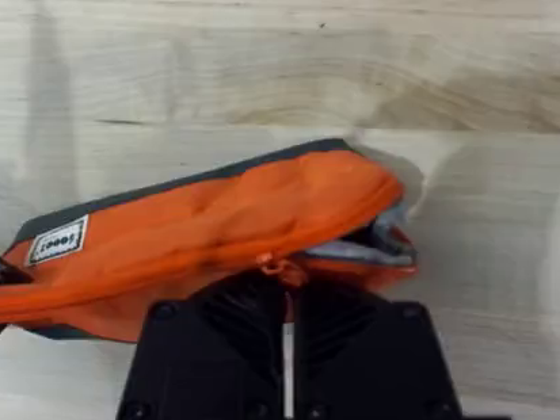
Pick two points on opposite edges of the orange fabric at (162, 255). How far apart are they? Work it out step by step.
Physical span ≈ 17.4 cm
Endpoints: (0, 323), (378, 166)
Span in pixels = √((378 − 0)² + (323 − 166)²) = 409 px
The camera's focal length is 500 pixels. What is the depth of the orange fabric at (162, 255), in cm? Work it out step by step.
Distance from the camera = focal length × physical span / span in pixels = 500 × 17.4 / 409 = 21.3 cm
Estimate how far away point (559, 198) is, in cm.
24.1
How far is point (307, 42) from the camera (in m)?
0.260
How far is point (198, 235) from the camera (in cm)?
20.0
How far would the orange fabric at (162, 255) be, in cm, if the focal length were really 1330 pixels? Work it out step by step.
Distance from the camera = focal length × physical span / span in pixels = 1330 × 17.4 / 409 = 56.6 cm
